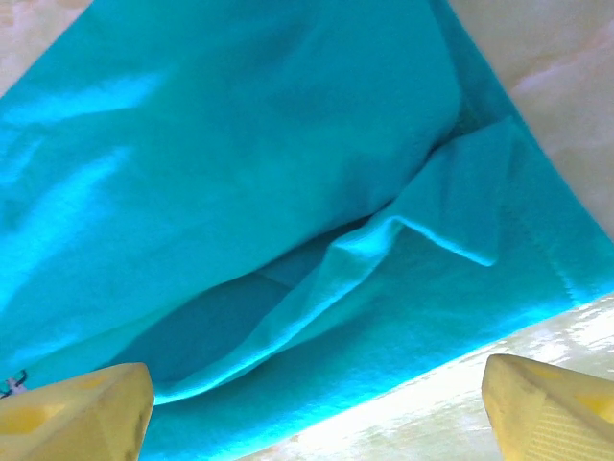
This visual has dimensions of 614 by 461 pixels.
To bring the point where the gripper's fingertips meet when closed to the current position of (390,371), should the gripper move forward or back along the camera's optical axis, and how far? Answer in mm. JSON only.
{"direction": "forward", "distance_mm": 50}

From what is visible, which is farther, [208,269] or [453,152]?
[208,269]

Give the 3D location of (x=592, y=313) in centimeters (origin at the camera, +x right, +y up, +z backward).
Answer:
(9.6, -2.8, -12.6)

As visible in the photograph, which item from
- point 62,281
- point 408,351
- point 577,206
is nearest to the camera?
point 577,206

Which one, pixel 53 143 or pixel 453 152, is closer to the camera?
pixel 453 152

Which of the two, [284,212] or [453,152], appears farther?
[284,212]

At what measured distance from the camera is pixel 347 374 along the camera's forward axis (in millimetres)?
148

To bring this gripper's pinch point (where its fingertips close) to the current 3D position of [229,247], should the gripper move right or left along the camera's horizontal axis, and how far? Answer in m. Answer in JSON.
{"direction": "left", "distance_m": 0.035}

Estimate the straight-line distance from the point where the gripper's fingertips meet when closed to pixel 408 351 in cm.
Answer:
5.9

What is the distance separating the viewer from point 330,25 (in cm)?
12.8

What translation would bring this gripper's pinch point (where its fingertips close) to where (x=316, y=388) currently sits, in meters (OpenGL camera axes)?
(0.001, -0.028, -0.060)

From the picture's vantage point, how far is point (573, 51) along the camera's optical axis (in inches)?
4.44

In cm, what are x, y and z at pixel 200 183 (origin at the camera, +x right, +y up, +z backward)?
(-4.5, 1.9, -15.3)

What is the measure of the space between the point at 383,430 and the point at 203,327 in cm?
9.2

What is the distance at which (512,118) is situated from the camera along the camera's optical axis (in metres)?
0.119

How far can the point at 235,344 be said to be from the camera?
0.547 feet

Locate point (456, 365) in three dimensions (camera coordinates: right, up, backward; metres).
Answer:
(0.057, -0.052, -0.144)

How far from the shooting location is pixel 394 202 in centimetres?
12.1

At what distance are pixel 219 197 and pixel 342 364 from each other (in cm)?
8.3

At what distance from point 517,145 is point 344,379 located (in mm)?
106

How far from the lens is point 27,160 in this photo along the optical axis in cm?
17.2

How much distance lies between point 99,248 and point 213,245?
0.064 m

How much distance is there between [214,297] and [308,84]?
0.323 ft

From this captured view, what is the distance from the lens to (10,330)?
0.682 ft

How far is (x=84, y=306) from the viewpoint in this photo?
0.187 meters

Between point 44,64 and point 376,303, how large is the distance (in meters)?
0.171

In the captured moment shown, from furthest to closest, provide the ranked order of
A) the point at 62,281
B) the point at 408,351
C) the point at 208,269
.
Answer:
1. the point at 62,281
2. the point at 208,269
3. the point at 408,351
